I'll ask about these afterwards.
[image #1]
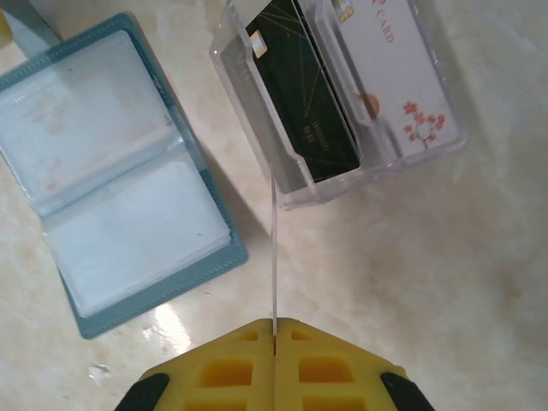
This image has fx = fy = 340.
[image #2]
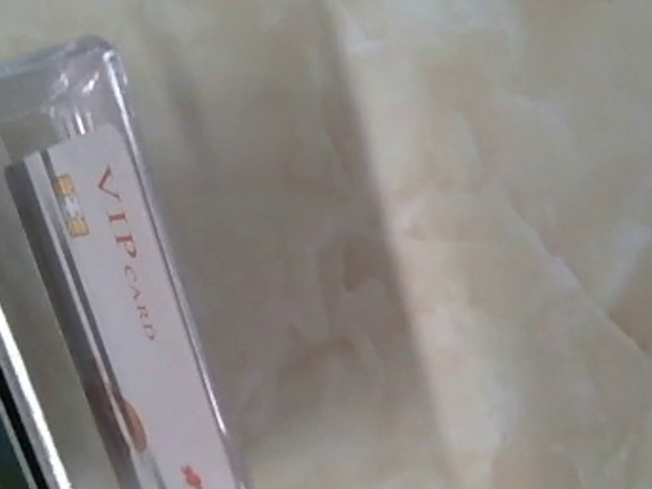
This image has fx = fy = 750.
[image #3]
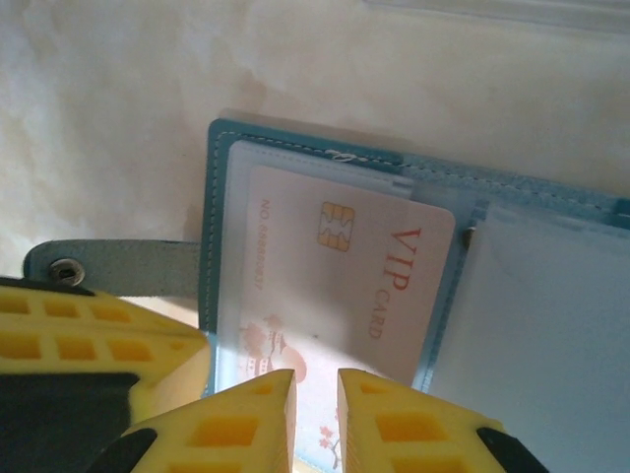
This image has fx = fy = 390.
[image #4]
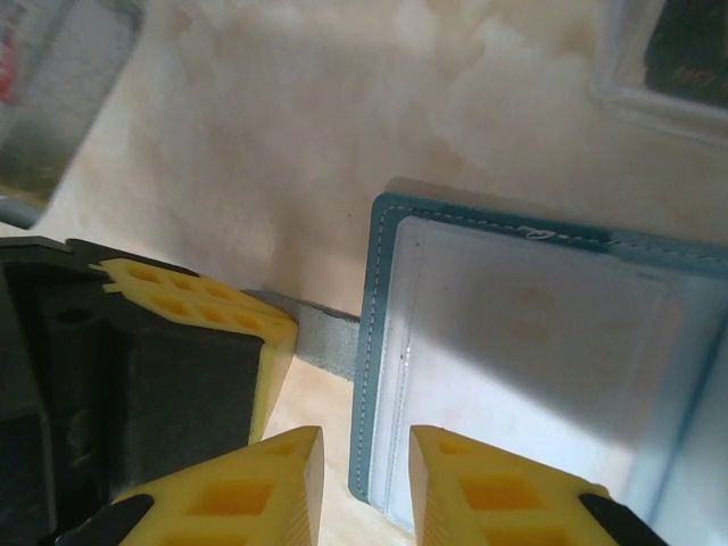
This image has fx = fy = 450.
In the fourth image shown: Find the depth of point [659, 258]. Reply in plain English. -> 9.3cm or so.
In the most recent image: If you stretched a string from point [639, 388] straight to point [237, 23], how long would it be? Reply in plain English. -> Best guess: 14.9cm.
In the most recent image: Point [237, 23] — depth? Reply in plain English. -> About 13.8cm from the camera.
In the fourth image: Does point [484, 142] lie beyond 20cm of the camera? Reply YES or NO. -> NO
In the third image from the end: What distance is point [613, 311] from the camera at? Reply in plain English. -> About 20.5cm.
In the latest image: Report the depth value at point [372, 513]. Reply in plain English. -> It's roughly 15.8cm from the lens.
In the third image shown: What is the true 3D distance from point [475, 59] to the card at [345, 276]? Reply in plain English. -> That's roughly 5.7cm.
